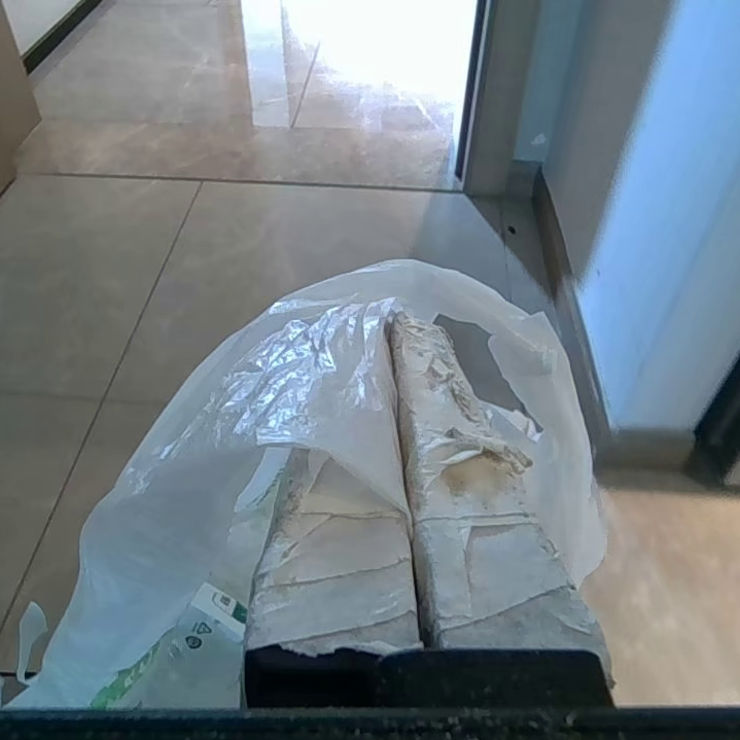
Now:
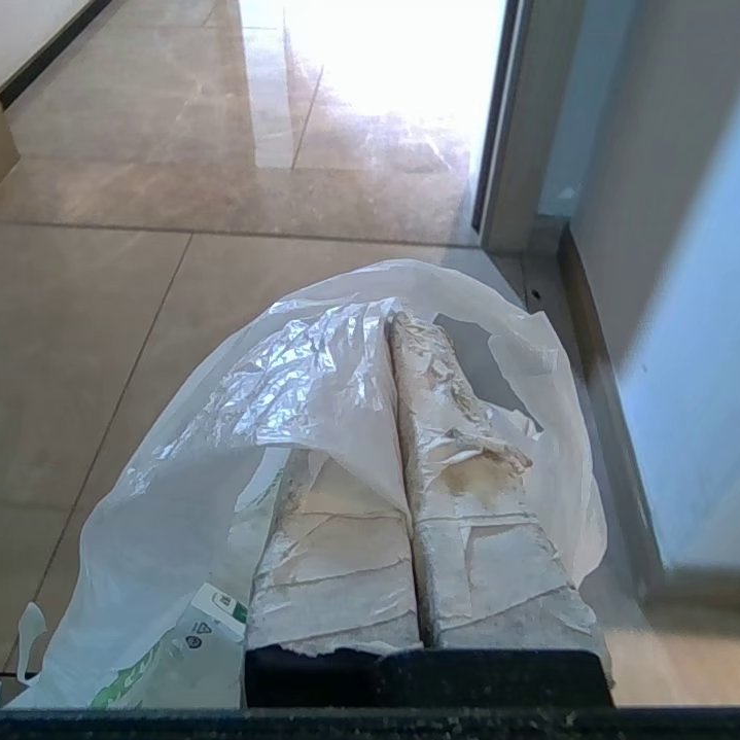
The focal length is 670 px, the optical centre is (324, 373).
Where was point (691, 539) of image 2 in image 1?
[632, 405]
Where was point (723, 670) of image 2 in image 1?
[660, 515]
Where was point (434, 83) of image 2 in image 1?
[423, 55]
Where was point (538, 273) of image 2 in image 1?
[514, 213]
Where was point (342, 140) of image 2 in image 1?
[337, 103]
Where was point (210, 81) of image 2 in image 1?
[214, 53]
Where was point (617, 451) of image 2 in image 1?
[576, 348]
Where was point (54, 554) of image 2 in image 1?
[88, 433]
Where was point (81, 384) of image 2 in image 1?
[106, 303]
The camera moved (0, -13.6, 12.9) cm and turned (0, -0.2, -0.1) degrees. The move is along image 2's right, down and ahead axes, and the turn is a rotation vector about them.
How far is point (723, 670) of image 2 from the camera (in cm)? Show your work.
Match in image 1: (660, 515)
Lens distortion: small
Without the rotation = (660, 515) rotated by (0, 0.2, 0.1) degrees = (663, 516)
Disparity in y = 516 - 670 = -154 px
Pixels from centre = 516 - 373 = 143 px
Depth = (focal length * move down - pixels from centre * move ahead) / disparity = (670 * (-13.6) - 143 * 12.9) / (-154) = (-9112 - 1844.7) / (-154) = -10956.7 / (-154) = 71.1 cm
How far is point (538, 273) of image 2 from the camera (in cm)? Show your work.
Match in image 1: (514, 213)
Lens distortion: small
Without the rotation = (514, 213) rotated by (0, 0.2, 0.1) degrees = (517, 213)
Disparity in y = 213 - 273 = -60 px
Pixels from centre = 213 - 373 = -160 px
Depth = (focal length * move down - pixels from centre * move ahead) / disparity = (670 * (-13.6) - (-160) * 12.9) / (-60) = (-9112 - (-2064)) / (-60) = -7048 / (-60) = 117.5 cm
